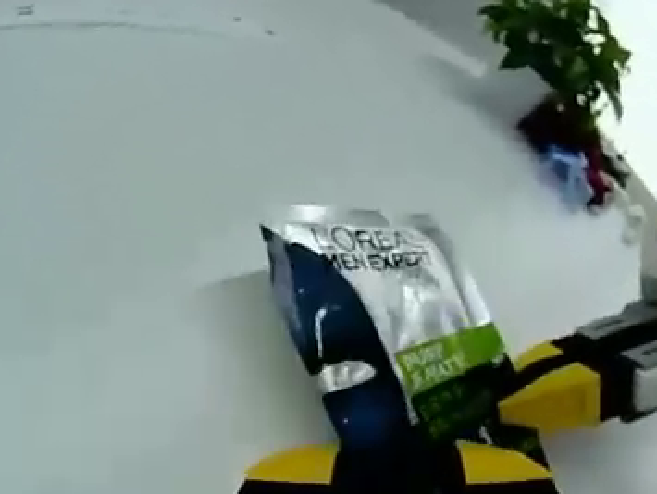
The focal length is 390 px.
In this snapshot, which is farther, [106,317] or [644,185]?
[644,185]

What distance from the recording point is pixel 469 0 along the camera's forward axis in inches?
74.46

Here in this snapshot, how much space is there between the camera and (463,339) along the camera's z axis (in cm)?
15.8

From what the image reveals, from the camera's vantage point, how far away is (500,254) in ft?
0.946

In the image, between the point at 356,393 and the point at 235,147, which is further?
the point at 235,147

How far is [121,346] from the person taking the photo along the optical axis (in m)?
0.107

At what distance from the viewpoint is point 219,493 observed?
3.65 inches

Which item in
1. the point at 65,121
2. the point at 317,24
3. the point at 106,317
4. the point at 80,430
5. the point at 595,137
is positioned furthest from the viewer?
the point at 595,137

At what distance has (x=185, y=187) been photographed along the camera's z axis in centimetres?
16.3

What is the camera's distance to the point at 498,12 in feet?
2.147

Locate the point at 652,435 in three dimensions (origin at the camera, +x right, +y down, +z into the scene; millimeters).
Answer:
(314, 184, 254)

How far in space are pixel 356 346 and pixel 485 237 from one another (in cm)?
20.4

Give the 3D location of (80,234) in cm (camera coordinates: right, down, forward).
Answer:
(-9.1, -0.6, 12.2)

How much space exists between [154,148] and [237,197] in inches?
1.87

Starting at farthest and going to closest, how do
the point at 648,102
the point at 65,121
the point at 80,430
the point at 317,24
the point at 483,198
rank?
the point at 648,102 → the point at 317,24 → the point at 483,198 → the point at 65,121 → the point at 80,430

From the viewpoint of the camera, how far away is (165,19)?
258 mm

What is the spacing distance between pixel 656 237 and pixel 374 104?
26.2 cm

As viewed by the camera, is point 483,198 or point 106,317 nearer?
point 106,317

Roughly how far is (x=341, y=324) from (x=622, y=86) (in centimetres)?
220.8

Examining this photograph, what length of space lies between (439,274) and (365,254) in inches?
1.66

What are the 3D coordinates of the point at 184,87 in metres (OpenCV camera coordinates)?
(-0.088, -0.095, 0.210)

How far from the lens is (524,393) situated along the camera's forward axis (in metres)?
0.144

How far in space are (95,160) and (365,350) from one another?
0.136 m
